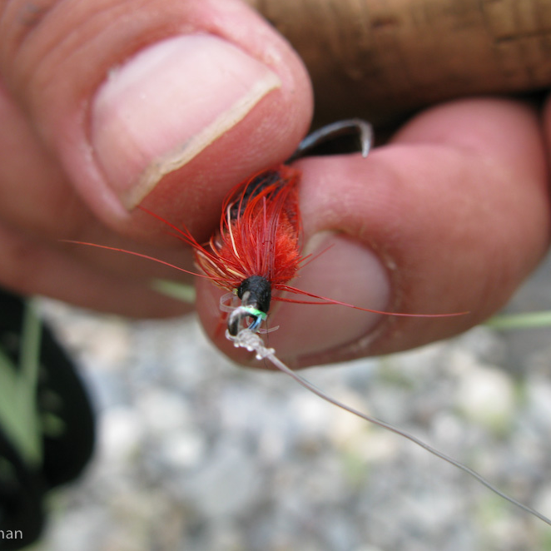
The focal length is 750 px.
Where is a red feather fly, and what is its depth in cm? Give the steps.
Location: (261, 240)
Opposite edges: (221, 303), (348, 120)
Apparent span = √((348 − 221)² + (303 − 120)²) = 223 px
Physical span ≈ 1.8 cm
Distance = focal length × physical span ÷ apparent span = 750 × 1.8 ÷ 223 = 6.1 cm
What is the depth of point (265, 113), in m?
0.061
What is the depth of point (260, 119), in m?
0.061
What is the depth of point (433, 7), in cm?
7.0
